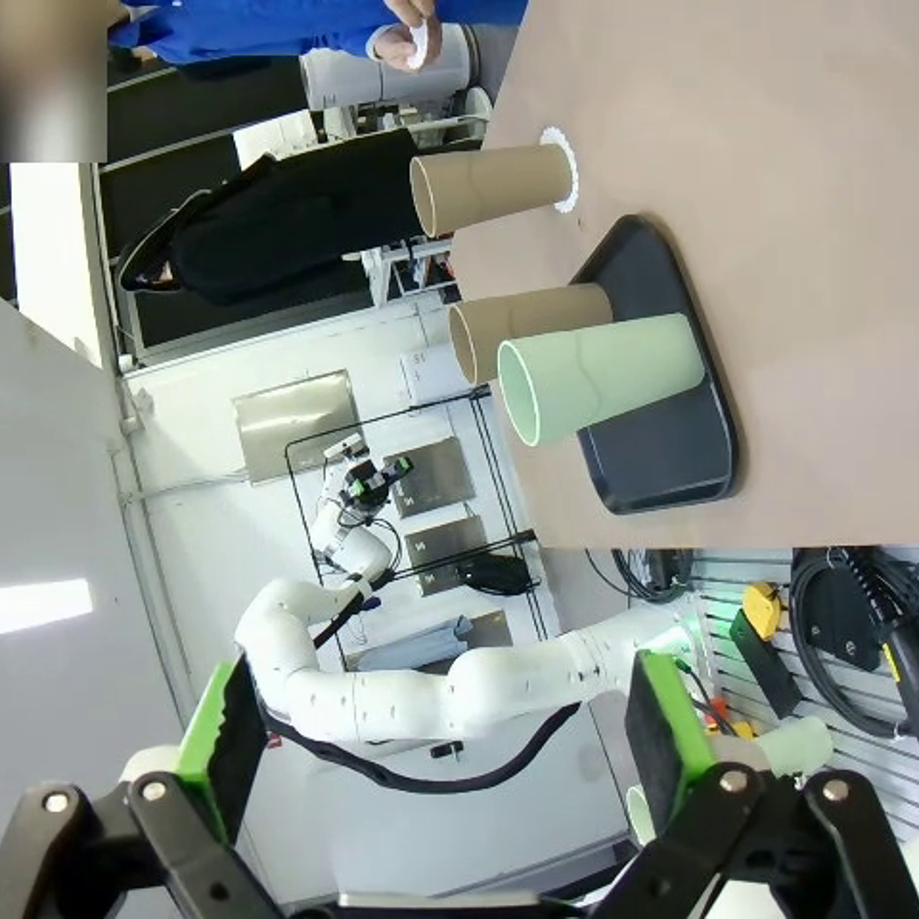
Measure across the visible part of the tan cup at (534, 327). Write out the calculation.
True size ≈ 16.6 cm
Opposite edges: (455, 347), (609, 309)
Size in pixels = sqrt((609 - 455)^2 + (347 - 309)^2) = 159 px
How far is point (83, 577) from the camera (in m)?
3.04
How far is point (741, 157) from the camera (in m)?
0.41
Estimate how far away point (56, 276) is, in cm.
382.7
